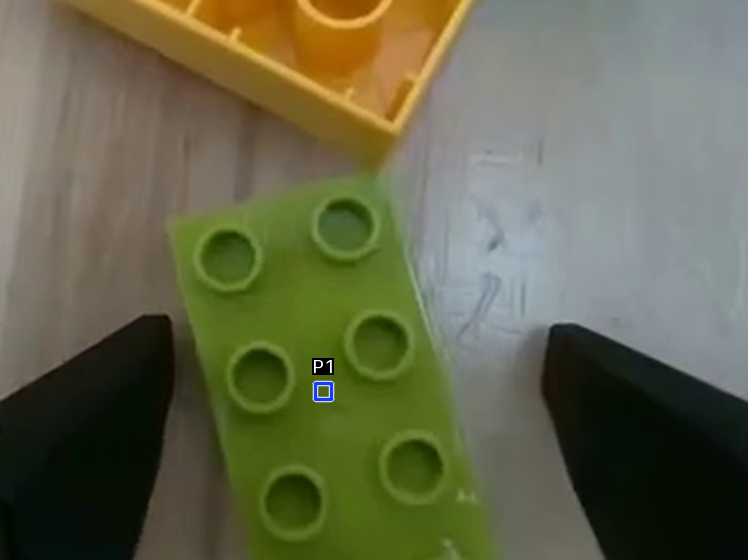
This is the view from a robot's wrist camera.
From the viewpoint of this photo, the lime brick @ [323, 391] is 3 inches away.
